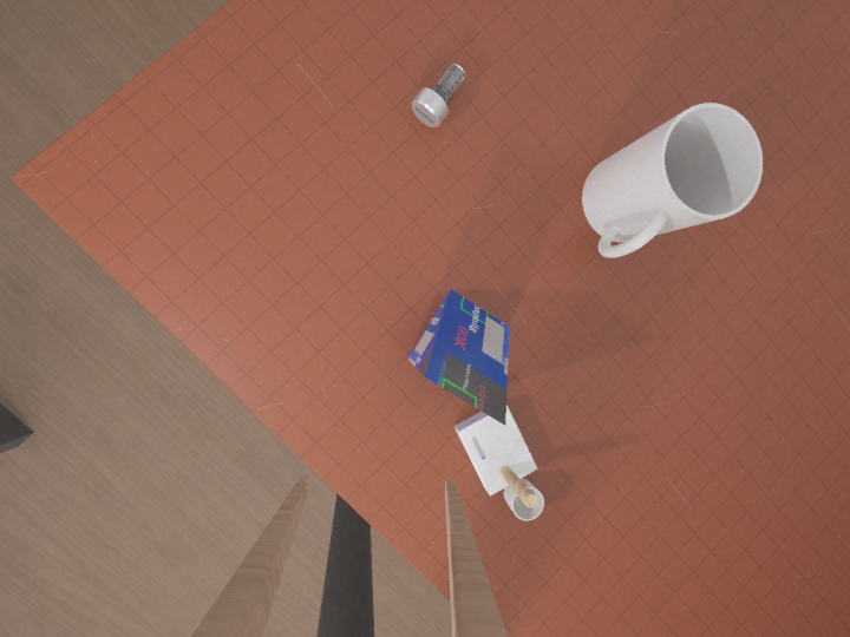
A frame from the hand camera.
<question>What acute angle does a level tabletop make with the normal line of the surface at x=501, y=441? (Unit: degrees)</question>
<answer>90</answer>
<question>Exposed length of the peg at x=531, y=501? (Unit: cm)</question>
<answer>6</answer>
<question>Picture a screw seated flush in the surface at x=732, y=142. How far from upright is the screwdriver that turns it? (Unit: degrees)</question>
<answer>90</answer>
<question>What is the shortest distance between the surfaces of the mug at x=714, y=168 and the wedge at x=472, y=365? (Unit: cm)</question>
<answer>10</answer>
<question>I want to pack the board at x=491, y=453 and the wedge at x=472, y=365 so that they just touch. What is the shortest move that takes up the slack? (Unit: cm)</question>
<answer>2</answer>
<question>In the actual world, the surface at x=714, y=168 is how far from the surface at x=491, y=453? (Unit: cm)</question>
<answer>31</answer>
